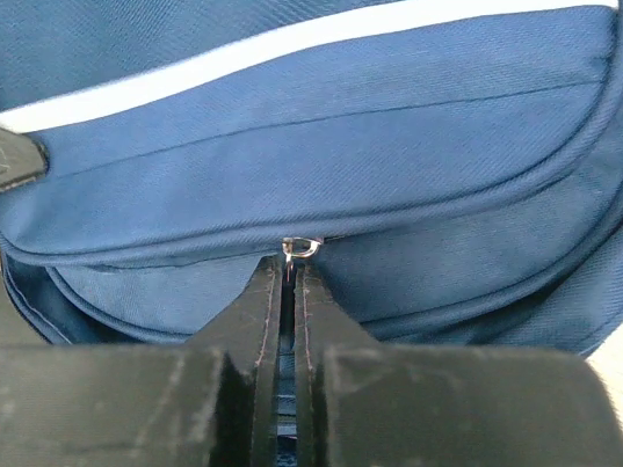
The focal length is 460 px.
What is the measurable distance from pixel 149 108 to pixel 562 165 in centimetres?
12.2

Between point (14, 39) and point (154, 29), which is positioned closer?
point (154, 29)

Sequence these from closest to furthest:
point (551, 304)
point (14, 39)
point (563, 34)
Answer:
1. point (563, 34)
2. point (551, 304)
3. point (14, 39)

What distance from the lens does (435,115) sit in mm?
114

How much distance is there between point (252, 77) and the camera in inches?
5.11

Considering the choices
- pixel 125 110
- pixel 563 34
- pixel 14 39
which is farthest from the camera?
pixel 14 39

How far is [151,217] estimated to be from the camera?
142 millimetres

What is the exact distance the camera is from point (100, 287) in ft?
0.557

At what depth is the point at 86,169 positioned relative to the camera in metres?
0.159

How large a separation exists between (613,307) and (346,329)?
82 mm

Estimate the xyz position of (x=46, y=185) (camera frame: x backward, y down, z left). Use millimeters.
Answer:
(-166, -18, 99)

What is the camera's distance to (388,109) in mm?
117

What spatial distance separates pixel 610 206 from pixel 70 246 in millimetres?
169

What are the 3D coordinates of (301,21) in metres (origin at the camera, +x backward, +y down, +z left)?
(-0.125, -0.060, 0.003)

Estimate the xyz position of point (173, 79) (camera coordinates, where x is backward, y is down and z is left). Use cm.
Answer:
(-14.1, -4.9, 4.4)

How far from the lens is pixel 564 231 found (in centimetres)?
12.7

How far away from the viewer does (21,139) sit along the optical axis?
16.0cm

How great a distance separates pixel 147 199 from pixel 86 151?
3.7 cm

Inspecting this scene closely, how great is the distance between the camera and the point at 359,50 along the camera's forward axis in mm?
118

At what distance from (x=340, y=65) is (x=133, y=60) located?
76mm

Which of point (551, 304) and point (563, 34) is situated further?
point (551, 304)

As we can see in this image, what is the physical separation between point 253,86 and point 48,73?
0.094 m

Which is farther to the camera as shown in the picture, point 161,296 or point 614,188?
point 161,296
